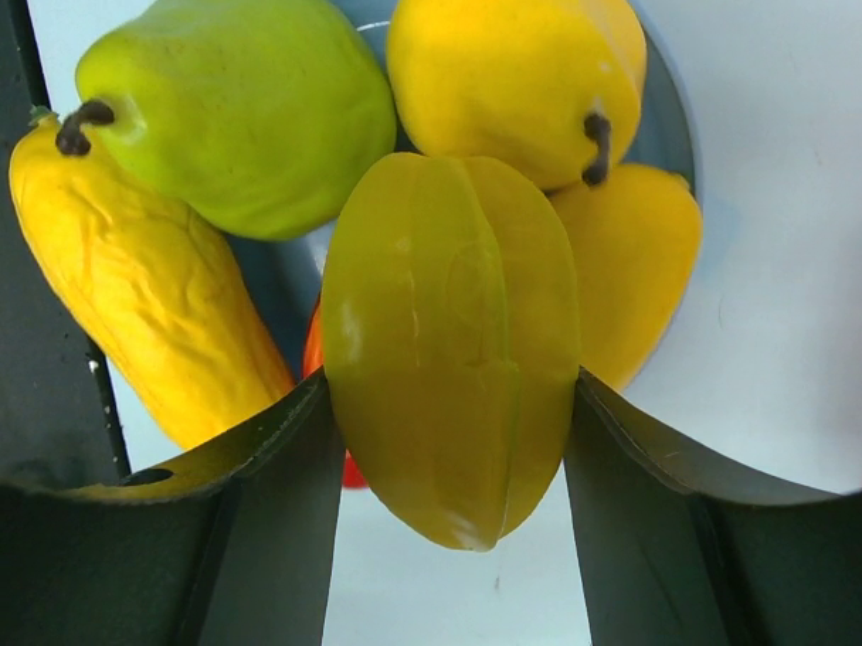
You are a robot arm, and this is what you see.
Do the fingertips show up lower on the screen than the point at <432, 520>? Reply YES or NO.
NO
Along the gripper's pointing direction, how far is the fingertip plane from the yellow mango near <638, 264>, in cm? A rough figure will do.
4 centimeters
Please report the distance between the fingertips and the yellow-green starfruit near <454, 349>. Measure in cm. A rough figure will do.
4 centimeters
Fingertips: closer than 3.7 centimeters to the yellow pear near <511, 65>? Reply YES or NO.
NO
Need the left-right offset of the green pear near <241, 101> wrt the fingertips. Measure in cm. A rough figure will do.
Left 5 centimeters
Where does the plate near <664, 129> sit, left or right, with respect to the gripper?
Right
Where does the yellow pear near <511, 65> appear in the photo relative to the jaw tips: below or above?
Above
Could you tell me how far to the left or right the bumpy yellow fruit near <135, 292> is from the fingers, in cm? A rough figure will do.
Left 9 centimeters
